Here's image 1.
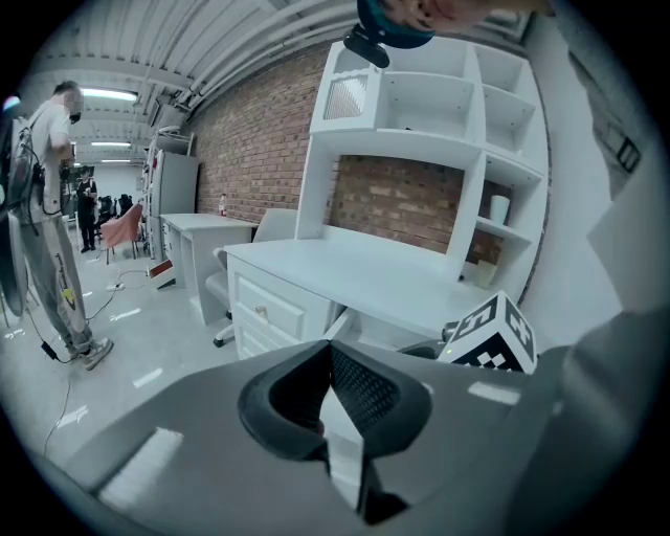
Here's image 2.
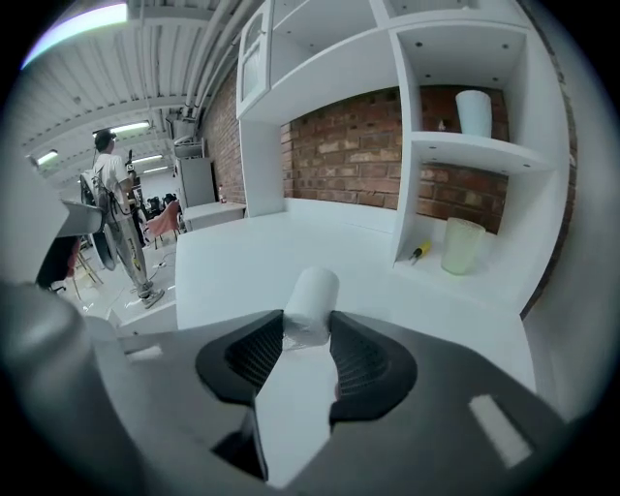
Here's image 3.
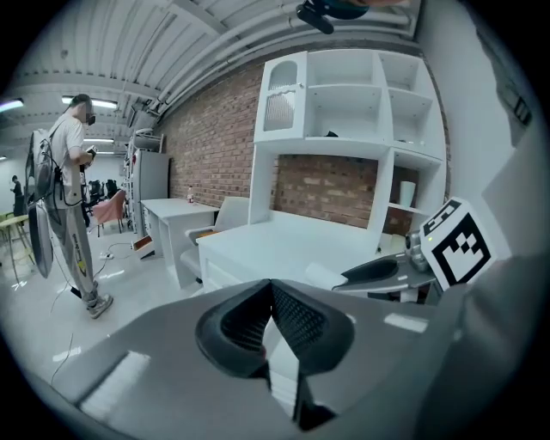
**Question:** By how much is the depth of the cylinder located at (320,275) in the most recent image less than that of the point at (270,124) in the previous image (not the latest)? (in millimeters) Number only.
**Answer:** 471

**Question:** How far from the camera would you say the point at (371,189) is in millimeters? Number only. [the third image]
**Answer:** 713

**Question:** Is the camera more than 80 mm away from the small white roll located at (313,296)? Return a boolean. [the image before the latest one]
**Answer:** true

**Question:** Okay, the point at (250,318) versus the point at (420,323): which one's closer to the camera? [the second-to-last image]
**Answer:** point at (250,318)

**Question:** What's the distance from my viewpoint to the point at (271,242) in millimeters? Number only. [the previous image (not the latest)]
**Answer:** 426

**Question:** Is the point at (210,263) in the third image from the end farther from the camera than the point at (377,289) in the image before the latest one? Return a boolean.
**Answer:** true

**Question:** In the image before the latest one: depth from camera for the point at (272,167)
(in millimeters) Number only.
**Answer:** 752

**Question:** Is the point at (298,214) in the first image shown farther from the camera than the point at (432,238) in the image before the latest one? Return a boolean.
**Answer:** true

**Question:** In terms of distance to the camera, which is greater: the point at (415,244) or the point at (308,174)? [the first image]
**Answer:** point at (415,244)

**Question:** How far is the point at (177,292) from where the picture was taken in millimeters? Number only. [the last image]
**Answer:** 988

